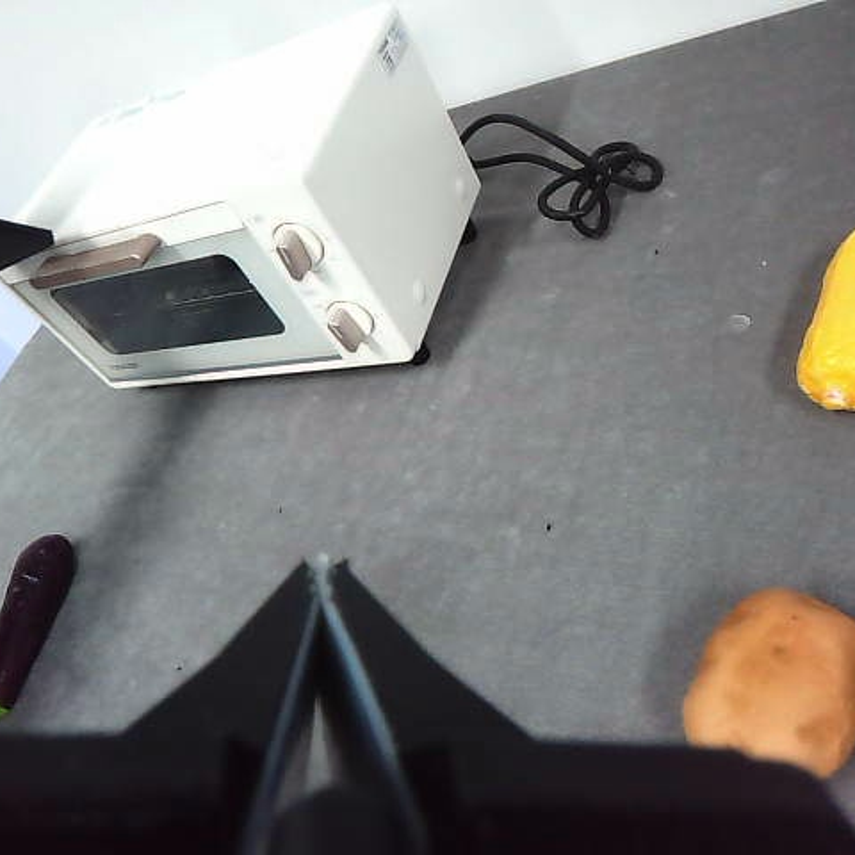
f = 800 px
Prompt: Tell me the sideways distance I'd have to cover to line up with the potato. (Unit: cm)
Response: The left-right offset of the potato with respect to the end effector is 18.3 cm to the right.

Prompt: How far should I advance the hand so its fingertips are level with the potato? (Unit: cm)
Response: The potato lies ahead of the gripper tips, along the gripper axis, by 14.9 cm.

